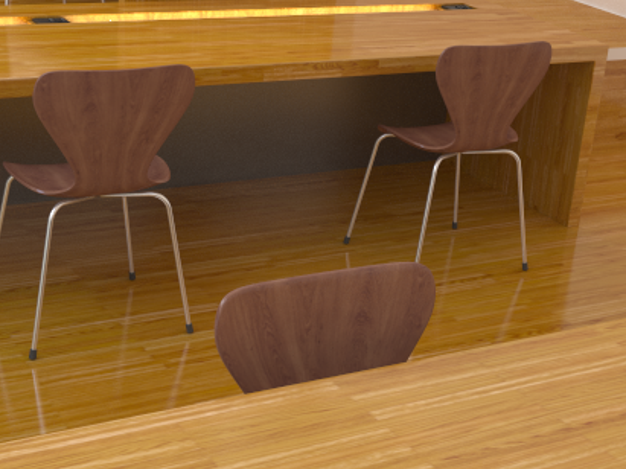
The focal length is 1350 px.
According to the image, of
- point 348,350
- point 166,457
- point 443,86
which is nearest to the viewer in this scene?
point 166,457

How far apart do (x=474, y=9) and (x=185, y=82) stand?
5.39 feet

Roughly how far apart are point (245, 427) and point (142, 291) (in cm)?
191

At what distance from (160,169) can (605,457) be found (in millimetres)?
1835

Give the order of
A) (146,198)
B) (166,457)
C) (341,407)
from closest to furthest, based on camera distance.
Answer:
(166,457) → (341,407) → (146,198)

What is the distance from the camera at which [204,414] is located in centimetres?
180

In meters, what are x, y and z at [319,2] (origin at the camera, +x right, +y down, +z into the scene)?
(0.02, -0.75, 4.43)

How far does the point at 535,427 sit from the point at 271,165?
112 inches

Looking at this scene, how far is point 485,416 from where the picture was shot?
186cm

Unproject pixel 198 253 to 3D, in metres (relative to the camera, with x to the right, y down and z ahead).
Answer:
(-0.33, 0.06, 3.93)

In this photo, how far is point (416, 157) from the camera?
4.92m

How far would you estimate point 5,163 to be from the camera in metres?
3.31

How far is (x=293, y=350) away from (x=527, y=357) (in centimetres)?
36

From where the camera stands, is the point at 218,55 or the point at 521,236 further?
the point at 521,236

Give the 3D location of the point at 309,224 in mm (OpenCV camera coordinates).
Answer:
(-8, -30, 4230)

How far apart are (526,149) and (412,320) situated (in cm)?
249

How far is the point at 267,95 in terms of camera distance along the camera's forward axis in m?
4.50

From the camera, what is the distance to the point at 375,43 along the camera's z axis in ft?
12.9

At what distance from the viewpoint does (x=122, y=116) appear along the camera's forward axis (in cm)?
313

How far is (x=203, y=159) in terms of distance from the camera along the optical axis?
176 inches

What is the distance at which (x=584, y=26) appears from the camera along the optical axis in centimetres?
560

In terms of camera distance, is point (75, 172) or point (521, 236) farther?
point (521, 236)

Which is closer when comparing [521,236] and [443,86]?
[443,86]
